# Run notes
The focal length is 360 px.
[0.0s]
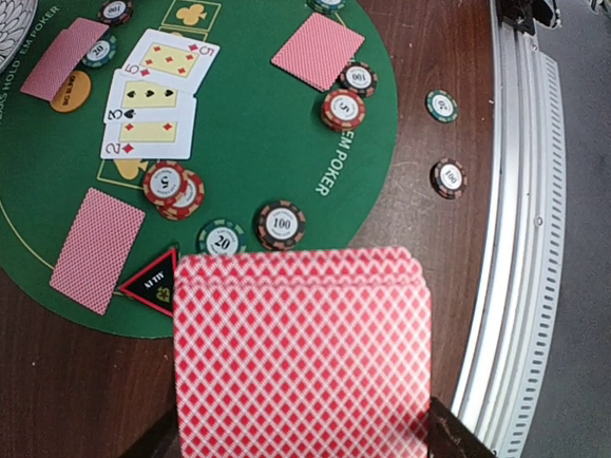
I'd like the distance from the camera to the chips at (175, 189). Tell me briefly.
It's about 11.2 inches away.
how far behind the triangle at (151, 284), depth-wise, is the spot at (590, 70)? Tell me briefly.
I'd say 6.5 inches.
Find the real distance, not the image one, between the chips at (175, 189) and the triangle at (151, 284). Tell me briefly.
The distance is about 3.2 inches.
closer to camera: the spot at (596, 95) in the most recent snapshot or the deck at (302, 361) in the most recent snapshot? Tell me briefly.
The deck at (302, 361) in the most recent snapshot is closest.
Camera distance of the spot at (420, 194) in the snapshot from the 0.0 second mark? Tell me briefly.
The depth is 13.3 inches.
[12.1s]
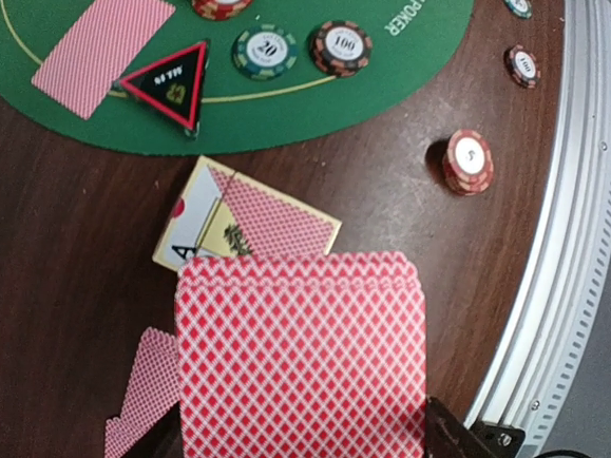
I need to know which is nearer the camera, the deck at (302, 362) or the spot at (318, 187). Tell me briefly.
The deck at (302, 362) is closer.
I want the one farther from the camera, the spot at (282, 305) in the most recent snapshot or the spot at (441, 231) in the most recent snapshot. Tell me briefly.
The spot at (441, 231) in the most recent snapshot is further away.
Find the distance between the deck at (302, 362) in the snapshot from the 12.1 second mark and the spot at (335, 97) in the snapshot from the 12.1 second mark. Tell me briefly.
It comes to 7.5 inches.
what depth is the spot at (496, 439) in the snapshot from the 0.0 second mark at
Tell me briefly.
Approximately 12.3 inches.
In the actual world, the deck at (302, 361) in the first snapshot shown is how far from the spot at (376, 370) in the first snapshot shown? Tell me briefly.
0.7 inches
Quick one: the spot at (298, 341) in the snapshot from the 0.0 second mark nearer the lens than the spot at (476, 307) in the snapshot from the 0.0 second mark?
yes
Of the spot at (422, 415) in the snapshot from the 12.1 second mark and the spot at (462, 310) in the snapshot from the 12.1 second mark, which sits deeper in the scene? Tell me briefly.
The spot at (462, 310) in the snapshot from the 12.1 second mark is deeper.
